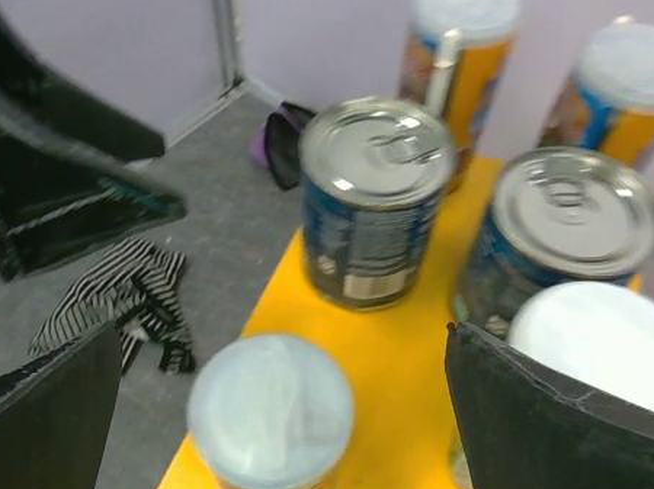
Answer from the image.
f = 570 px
- Where is the pale-lidded can at pixel (470, 9) left-right relative to the gripper fingers, and how far?
Options: 10.9 cm to the right | 10.9 cm to the left
- 10.9 cm to the right
- Range to the pale-lidded can at pixel (470, 9)?
Options: 15.1 cm | 32.9 cm
- 32.9 cm
